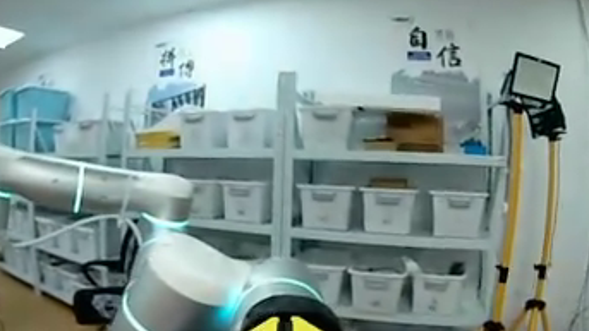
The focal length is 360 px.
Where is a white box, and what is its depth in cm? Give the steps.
Pixel: (388, 208)
Edge pixels: (365, 209), (413, 212)
Size in pixels = sqrt((413 - 365)**2 + (212 - 209)**2) = 48 px
True size ~ 24.4 cm
Depth = focal length * true size / size in pixels = 360 * 24.4 / 48 = 183.0 cm
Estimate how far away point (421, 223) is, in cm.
187.1
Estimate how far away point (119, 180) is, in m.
0.644
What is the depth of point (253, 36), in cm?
254.9
